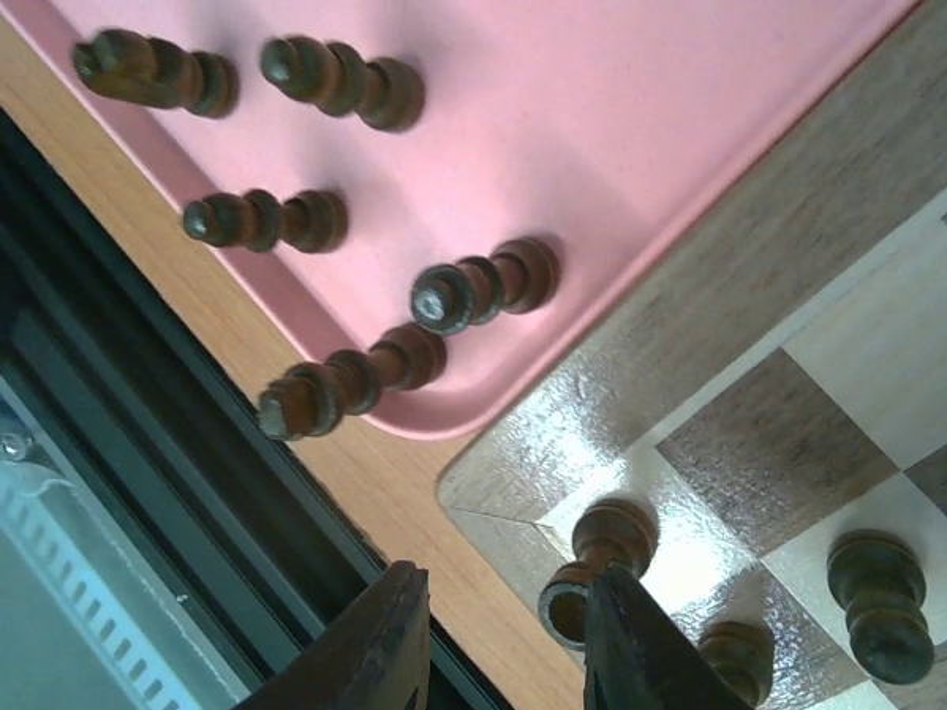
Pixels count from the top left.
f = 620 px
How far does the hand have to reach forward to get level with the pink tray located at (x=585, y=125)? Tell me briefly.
Approx. 7.5 centimeters.
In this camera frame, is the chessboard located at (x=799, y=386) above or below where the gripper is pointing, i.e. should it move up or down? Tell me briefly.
Up, in its own frame.
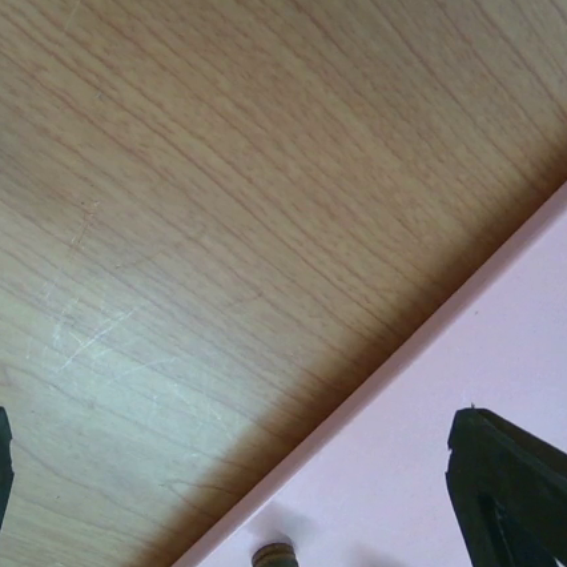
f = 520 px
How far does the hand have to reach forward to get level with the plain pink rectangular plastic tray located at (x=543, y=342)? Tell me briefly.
Approx. 8.1 centimeters.
